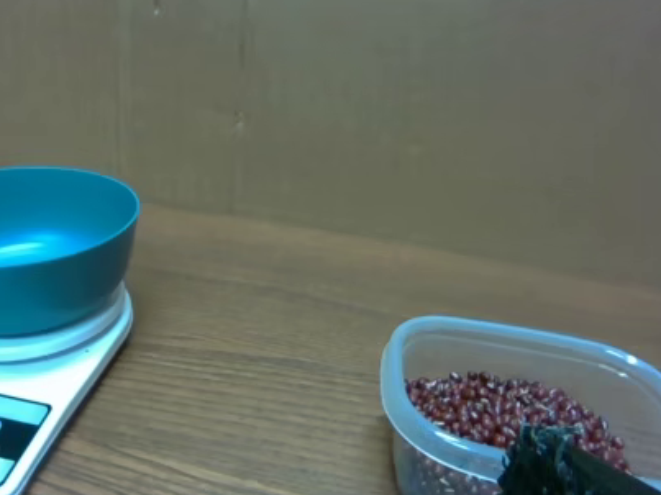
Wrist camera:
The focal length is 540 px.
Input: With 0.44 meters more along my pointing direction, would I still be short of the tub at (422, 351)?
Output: No.
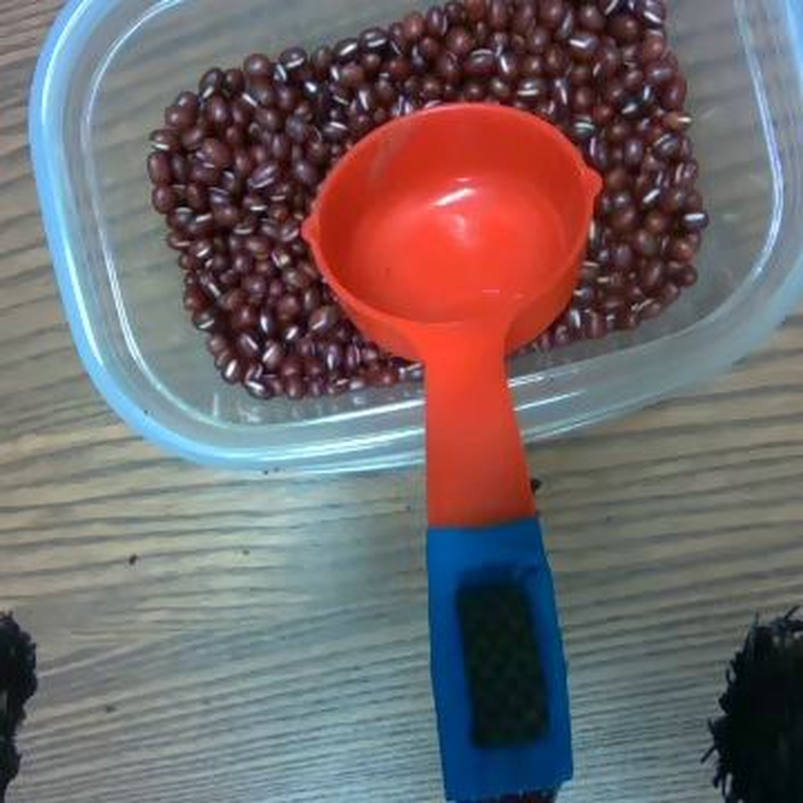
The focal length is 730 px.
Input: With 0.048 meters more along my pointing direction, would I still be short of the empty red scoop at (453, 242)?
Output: Yes.
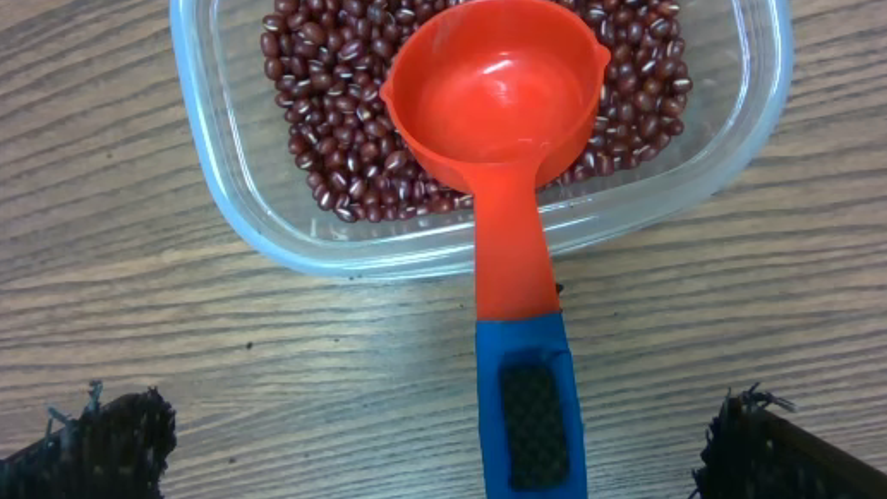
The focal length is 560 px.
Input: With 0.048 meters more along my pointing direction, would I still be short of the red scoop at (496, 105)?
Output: Yes.
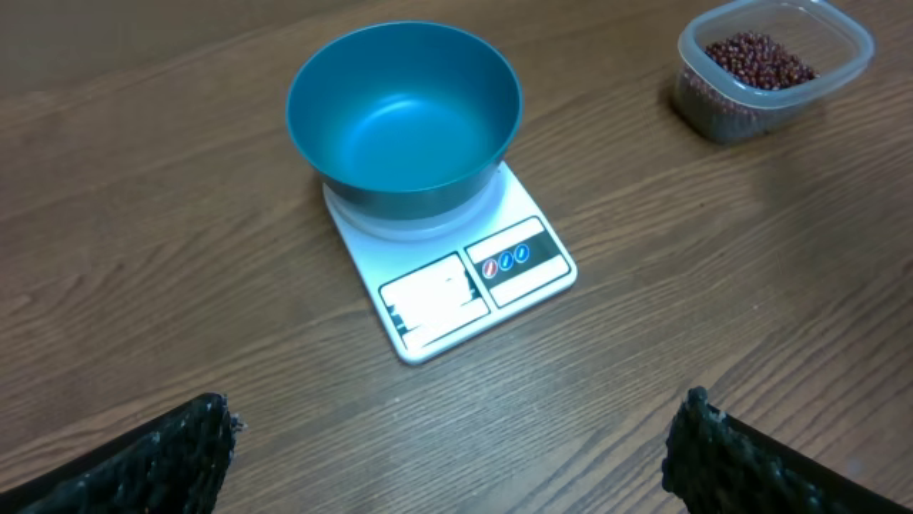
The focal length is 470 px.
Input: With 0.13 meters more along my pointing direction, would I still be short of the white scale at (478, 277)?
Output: Yes.
